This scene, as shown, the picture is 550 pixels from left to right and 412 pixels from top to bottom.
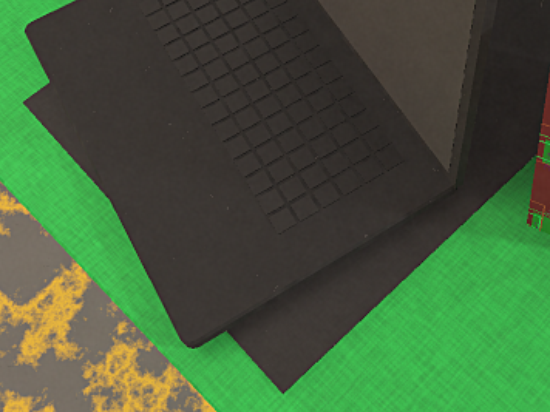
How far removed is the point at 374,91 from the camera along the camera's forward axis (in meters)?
0.70

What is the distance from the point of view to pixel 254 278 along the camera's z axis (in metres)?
0.65

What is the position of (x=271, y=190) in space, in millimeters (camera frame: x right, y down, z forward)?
(-3, -12, 675)

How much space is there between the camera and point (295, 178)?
0.67 metres

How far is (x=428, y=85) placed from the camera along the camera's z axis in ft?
1.97

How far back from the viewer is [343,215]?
2.147 ft

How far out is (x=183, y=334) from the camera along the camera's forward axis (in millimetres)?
639

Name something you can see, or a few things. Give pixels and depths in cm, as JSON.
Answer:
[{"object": "laptop", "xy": [277, 64], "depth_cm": 72.4}]

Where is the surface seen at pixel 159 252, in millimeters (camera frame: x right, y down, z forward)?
(-84, 34, 670)

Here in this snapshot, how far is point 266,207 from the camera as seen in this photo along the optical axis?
2.193ft

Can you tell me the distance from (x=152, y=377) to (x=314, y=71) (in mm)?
821

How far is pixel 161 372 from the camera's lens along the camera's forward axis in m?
1.41
